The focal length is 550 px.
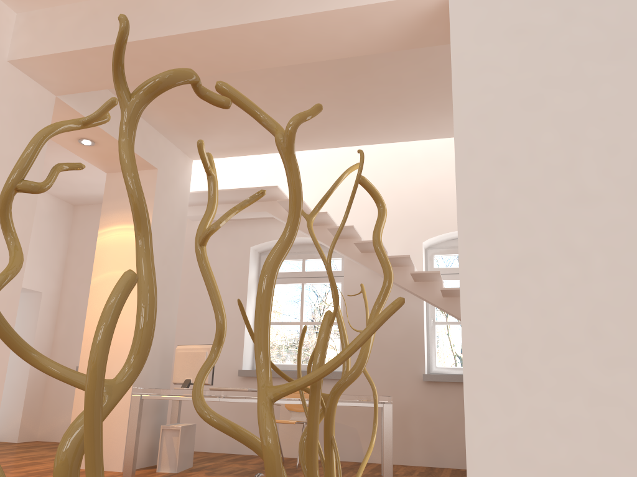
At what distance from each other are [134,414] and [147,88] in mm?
4761

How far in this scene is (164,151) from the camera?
599cm

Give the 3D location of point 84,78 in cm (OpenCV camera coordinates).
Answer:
(-176, -121, 416)

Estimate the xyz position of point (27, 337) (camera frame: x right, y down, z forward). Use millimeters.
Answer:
(-4015, 1367, 7600)

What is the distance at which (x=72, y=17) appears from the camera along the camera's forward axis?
12.8ft

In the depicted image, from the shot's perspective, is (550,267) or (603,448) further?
(550,267)

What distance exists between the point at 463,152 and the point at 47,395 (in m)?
8.61

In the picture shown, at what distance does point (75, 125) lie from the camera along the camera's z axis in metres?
0.55

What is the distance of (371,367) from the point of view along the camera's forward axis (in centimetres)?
659

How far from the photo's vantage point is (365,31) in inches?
139

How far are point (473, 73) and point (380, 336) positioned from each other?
651cm

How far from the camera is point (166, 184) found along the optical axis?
6.00m

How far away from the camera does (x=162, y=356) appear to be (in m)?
5.78

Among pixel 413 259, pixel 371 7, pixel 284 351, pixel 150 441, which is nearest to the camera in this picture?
pixel 371 7

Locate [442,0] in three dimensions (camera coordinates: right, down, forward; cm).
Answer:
(72, -139, 322)

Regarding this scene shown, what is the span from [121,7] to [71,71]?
0.64 metres

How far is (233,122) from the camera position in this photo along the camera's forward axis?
564 centimetres

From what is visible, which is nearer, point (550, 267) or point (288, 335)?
point (550, 267)

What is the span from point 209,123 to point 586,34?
5.63 m

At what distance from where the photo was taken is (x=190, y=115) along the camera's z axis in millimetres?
5523

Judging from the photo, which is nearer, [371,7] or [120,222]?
[371,7]

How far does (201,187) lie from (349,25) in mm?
4856

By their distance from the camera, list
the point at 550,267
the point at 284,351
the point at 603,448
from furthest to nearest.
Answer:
the point at 284,351 → the point at 550,267 → the point at 603,448
